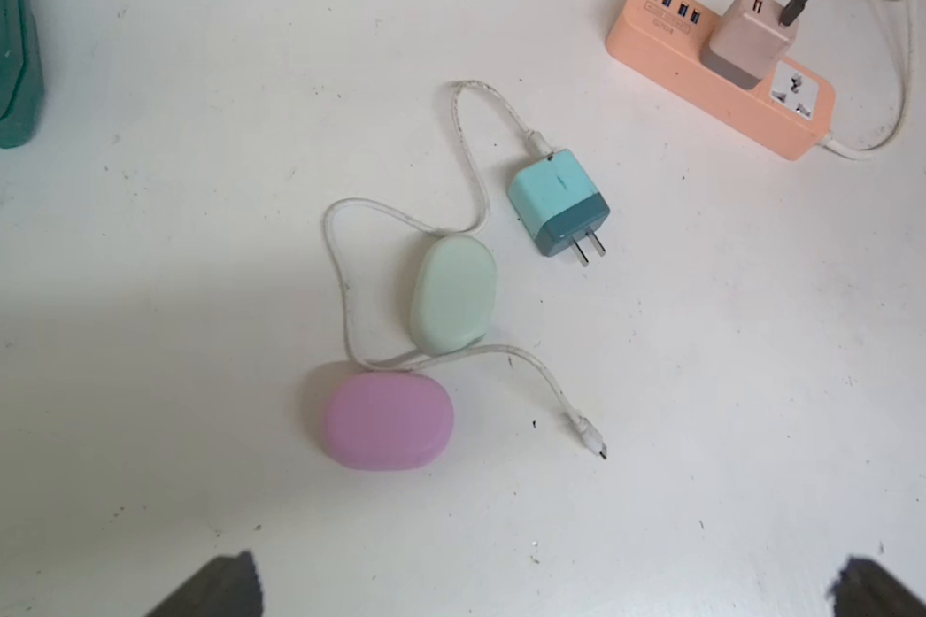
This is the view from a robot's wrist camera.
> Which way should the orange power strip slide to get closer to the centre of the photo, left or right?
left
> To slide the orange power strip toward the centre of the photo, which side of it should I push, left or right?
right
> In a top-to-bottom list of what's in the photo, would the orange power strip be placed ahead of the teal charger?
yes
